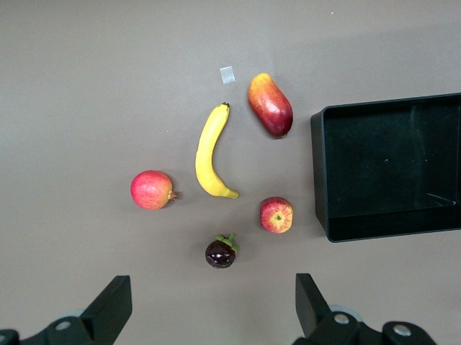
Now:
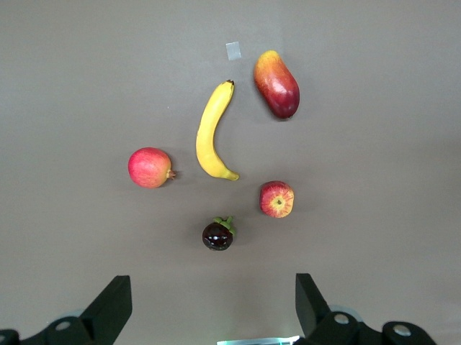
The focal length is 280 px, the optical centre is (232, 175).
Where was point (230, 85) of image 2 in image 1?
[225, 107]
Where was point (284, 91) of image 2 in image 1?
[278, 111]
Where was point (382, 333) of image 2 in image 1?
on the gripper
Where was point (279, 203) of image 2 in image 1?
[279, 218]
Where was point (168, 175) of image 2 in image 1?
[169, 196]
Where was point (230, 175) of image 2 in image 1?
[229, 193]
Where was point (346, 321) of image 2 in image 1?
on the gripper
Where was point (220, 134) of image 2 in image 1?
[219, 154]
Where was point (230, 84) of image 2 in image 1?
[225, 106]
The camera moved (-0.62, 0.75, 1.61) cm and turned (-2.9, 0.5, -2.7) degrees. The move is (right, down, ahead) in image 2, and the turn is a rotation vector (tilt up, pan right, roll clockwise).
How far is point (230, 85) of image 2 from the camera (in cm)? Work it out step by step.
Same point in image 1: (225, 107)
Lens distortion: small
With the camera's turn undone = (225, 107) rotated by (2.9, -0.5, 2.7) degrees = (226, 91)
Shift in y = 91 - 85 = 6 px, too small to triangulate
Depth by eye ~ 50.1 cm
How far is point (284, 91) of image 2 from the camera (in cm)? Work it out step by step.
Same point in image 1: (278, 111)
Lens distortion: small
With the camera's turn undone = (278, 111) rotated by (2.9, -0.5, 2.7) degrees = (279, 98)
Shift in y = 98 - 91 = 7 px, too small to triangulate
Depth by eye ~ 47.6 cm
